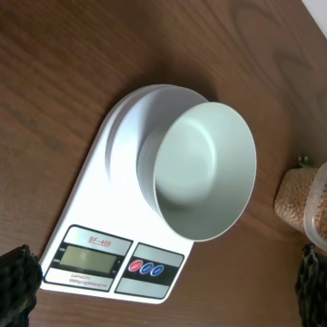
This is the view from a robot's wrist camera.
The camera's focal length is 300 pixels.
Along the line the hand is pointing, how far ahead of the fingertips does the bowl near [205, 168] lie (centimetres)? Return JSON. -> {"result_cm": 20.3}
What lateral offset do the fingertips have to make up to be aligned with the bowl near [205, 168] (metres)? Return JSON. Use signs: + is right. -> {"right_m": 0.036}
